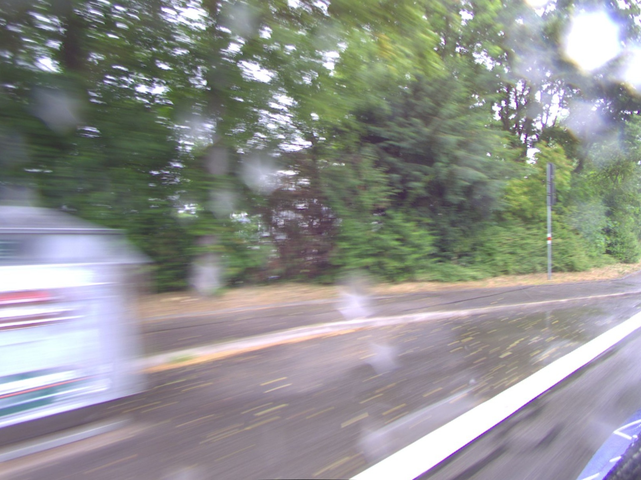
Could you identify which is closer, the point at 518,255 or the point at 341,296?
the point at 341,296

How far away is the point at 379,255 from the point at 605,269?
10.7 m

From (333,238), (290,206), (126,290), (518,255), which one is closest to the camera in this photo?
(126,290)

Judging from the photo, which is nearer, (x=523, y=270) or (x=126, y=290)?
(x=126, y=290)

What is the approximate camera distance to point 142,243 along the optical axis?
23.9 ft

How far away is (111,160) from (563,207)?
48.3 feet

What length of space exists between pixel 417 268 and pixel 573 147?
11.7 metres

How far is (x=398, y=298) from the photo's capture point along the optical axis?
825 centimetres

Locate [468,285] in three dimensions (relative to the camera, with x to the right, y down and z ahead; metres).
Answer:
(3.74, 1.11, 10.17)

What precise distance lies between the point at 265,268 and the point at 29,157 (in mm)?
5579

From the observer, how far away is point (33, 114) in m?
5.27

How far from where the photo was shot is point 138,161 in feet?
19.6

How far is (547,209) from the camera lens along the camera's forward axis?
13413 millimetres

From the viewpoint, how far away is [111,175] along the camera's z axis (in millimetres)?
6242

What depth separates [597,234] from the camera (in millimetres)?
17557

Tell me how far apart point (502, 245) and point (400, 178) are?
13.4ft

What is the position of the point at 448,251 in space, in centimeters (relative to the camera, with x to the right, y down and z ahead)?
(358, 32, 1124)

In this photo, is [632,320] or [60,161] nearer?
[60,161]

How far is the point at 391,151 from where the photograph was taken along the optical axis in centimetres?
1130

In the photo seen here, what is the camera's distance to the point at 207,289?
680 centimetres

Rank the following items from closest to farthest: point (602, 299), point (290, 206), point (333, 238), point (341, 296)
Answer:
1. point (341, 296)
2. point (290, 206)
3. point (333, 238)
4. point (602, 299)

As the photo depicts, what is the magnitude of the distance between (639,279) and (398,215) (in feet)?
31.2

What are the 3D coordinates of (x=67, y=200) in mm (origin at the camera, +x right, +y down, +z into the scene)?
(-3716, -560, 5708)
